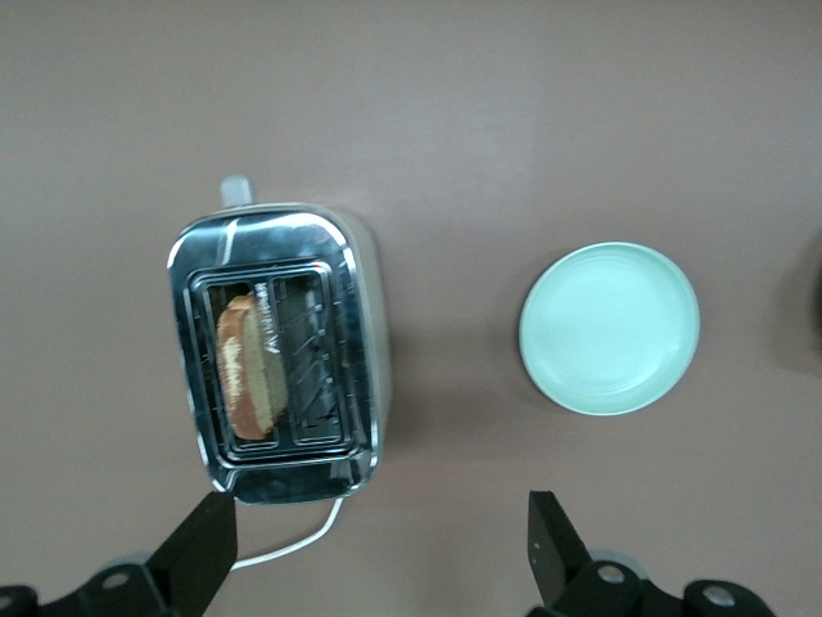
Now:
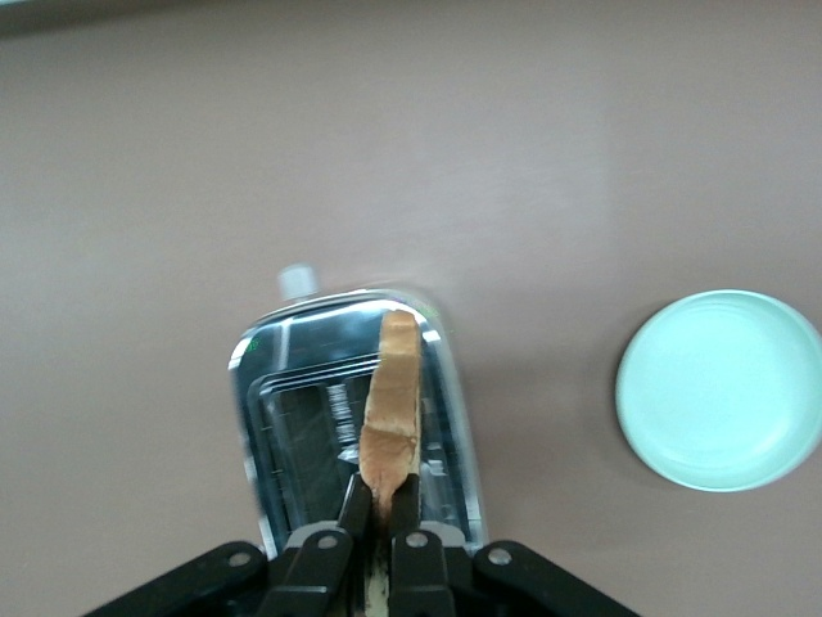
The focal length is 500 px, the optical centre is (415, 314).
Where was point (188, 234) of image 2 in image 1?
[136, 140]
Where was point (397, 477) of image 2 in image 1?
moved
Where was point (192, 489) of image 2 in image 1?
[130, 382]
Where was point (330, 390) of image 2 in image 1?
[257, 287]
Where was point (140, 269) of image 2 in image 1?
[86, 169]
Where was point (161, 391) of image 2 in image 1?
[103, 289]
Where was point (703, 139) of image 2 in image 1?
[621, 104]
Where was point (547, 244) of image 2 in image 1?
[474, 186]
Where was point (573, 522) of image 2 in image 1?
[472, 434]
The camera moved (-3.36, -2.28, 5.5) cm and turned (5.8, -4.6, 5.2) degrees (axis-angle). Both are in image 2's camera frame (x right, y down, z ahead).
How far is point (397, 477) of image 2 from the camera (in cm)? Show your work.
Match in image 1: it moved, so can't triangulate
Depth ≈ 14.6 cm
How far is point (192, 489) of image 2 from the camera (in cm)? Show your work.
Match in image 1: (130, 382)
Lens distortion: small
Corrected for the turn = (130, 382) rotated by (-5.8, 4.6, -5.2) degrees = (185, 454)
Parallax in y = 454 - 489 = -35 px
Pixels from centre = 454 - 314 = 140 px
Depth = (focal length * move down - pixels from centre * move ahead) / parallax = (500 * (-2.28) - 140 * 5.5) / (-35) = (-1140 - 770) / (-35) = -1910 / (-35) = 54.6 cm
